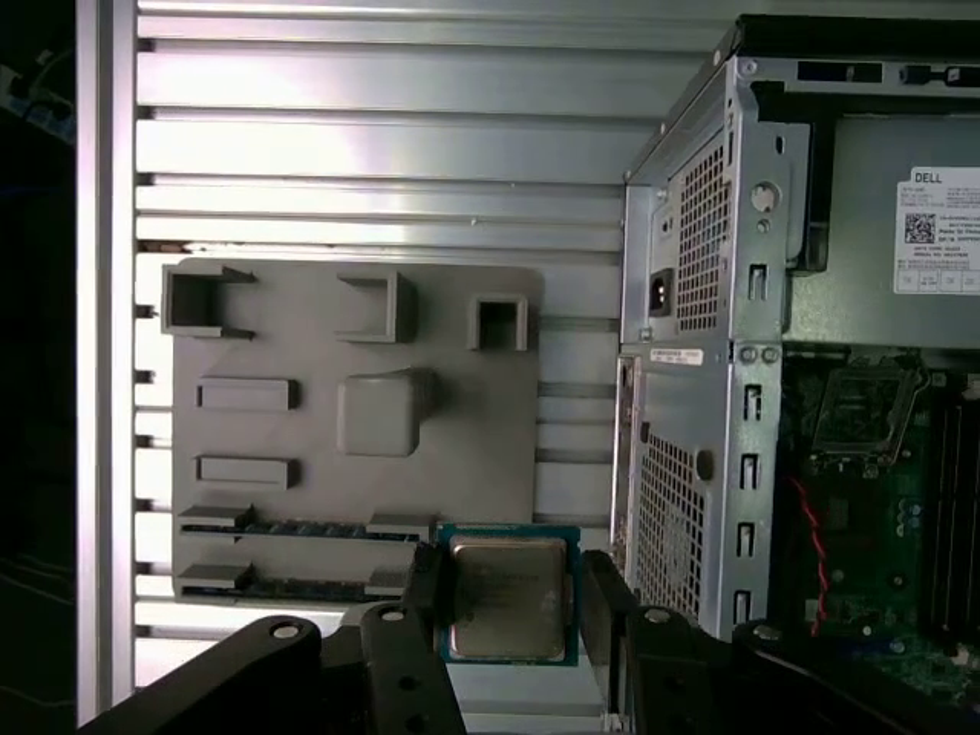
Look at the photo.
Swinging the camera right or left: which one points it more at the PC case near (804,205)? right
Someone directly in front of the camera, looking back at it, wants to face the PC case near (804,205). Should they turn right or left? left
